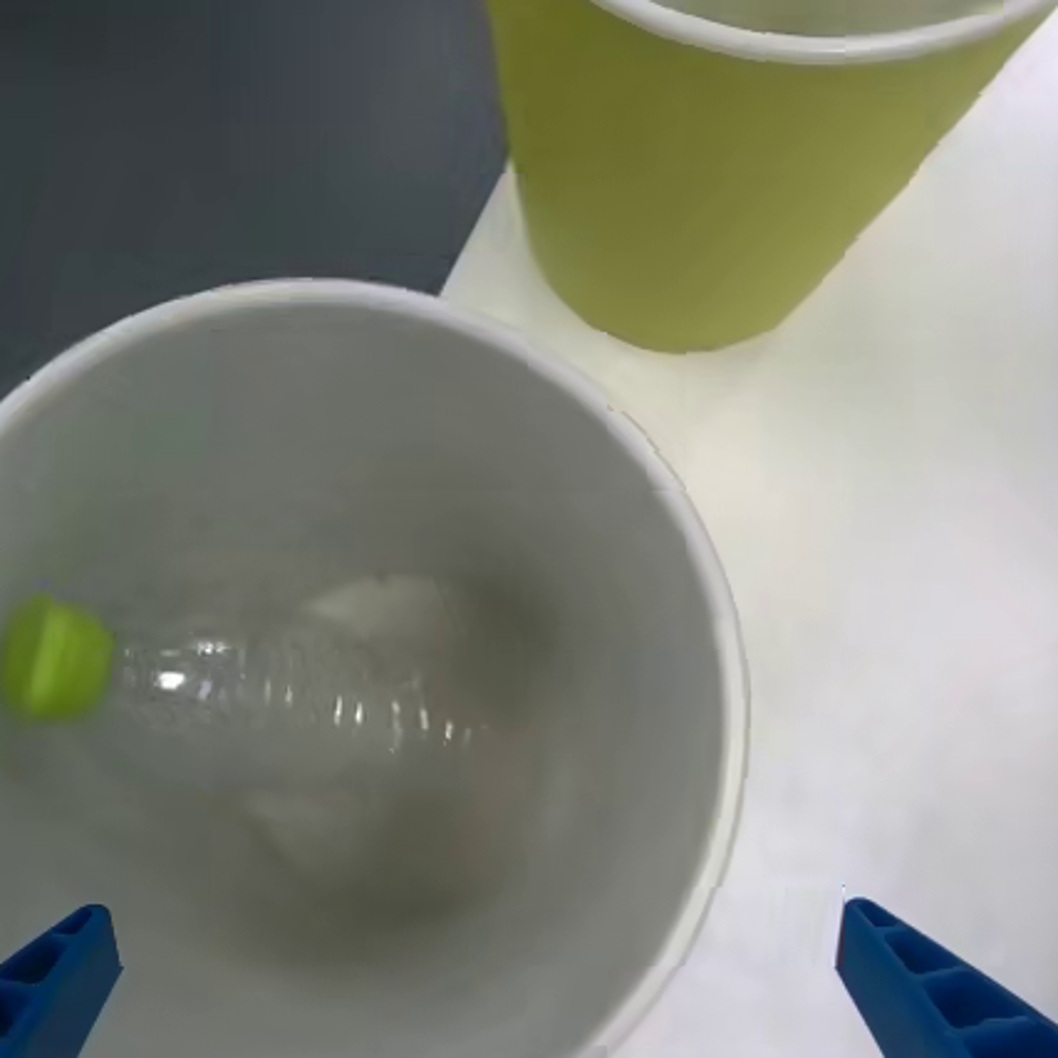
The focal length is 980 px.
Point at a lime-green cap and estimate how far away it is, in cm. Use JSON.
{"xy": [55, 660], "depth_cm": 27.9}
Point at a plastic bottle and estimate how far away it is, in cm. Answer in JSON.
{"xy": [266, 699], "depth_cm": 39.9}
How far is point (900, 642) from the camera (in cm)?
44.8
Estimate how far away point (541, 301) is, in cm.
47.7
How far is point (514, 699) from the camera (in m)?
0.410
